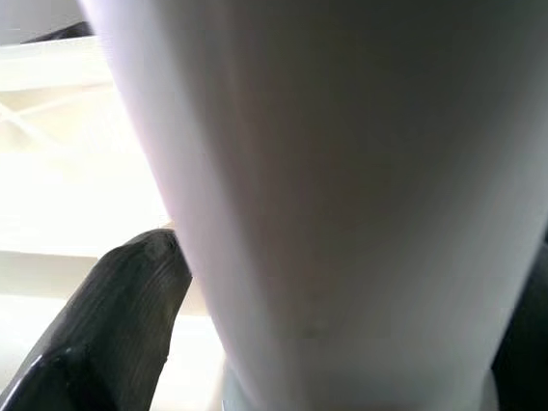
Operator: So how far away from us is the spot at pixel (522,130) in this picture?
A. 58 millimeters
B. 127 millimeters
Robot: A.
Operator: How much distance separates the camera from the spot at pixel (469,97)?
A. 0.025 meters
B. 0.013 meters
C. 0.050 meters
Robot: C.
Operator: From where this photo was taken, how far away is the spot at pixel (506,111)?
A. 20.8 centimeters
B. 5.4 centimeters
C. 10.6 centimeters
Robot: B.
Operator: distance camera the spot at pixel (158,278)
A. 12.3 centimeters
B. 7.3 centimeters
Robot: B.
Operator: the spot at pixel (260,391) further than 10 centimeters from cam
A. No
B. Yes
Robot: A.
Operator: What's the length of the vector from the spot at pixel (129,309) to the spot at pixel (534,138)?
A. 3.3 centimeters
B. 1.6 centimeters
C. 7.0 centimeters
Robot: C.
